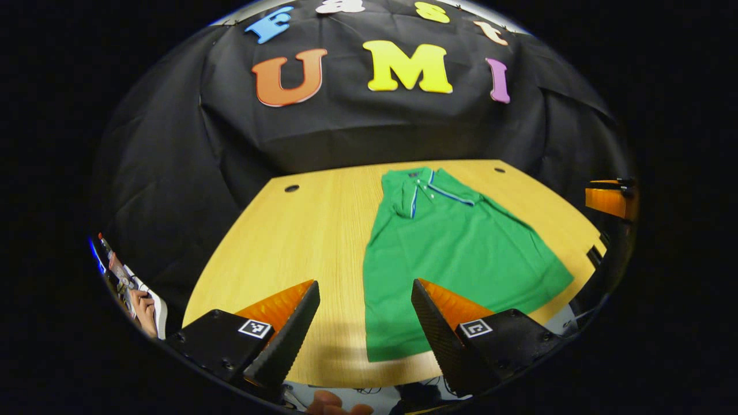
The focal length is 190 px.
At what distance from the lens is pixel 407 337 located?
17.4cm

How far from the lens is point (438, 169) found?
25.00 inches

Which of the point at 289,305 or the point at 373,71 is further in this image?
the point at 373,71

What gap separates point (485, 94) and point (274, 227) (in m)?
0.95

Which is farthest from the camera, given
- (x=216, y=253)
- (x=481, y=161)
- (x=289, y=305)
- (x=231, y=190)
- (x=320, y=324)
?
(x=481, y=161)

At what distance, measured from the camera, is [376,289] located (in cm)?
24.6

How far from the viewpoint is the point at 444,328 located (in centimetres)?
7.3

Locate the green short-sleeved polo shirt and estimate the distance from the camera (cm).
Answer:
(450, 254), 28.1 cm

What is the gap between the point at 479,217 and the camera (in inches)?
13.89

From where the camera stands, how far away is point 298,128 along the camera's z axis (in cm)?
59.6

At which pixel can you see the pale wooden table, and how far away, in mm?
(300, 242), 346 mm

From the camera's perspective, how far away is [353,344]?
0.559 feet

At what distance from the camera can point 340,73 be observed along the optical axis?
1.615 feet

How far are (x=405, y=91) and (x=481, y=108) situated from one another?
34.9 centimetres

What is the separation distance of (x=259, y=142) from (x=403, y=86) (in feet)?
2.01

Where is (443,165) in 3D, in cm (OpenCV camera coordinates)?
(29.7, -20.7, 66.8)

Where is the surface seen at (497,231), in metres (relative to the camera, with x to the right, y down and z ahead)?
(0.262, 0.048, 0.306)

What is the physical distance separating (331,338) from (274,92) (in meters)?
0.83

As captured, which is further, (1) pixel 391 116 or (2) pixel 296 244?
(1) pixel 391 116
